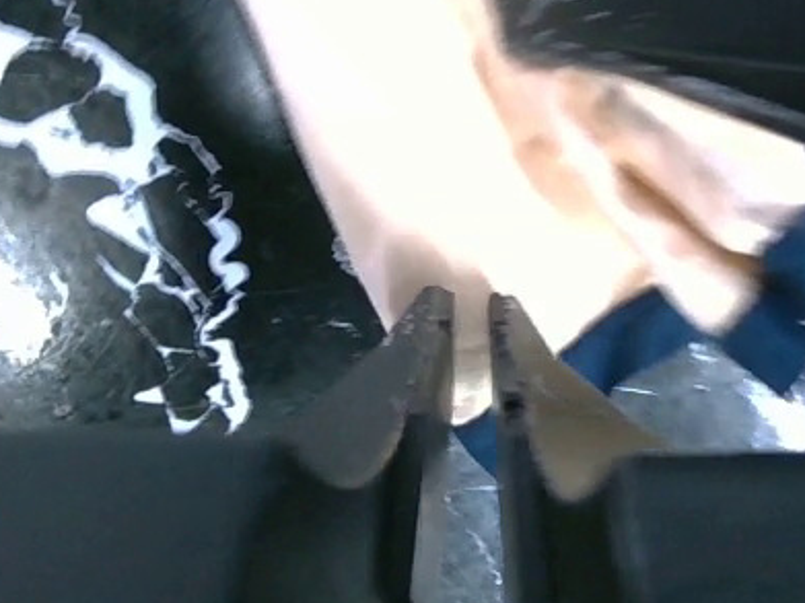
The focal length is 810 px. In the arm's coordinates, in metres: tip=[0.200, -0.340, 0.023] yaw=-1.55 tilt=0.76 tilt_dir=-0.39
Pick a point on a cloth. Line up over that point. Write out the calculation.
Cloth: pixel (583, 192)
Going straight down, the gripper lands at: (460, 303)
Gap right in the image ≈ 0.023 m
Gap up in the image ≈ 0.022 m
Image right, in the arm's axes = (cos(yaw), sin(yaw)) = (cos(-1.55), sin(-1.55)) = (0.021, -1.000)
Image up, in the arm's axes = (-sin(yaw), cos(yaw)) = (1.000, 0.021)
Move = gap right × image right + gap up × image up = 0.023 × (0.021, -1.000) + 0.022 × (1.000, 0.021) = (0.022, -0.023) m
Goal = tip + move = (0.200, -0.340) + (0.022, -0.023) = (0.222, -0.363) m
Length of the move = √(0.022² + (-0.023)²) = 0.032 m
Lined up to begin with (within 0.02 m)? 0.032 ≥ 0.02, so no
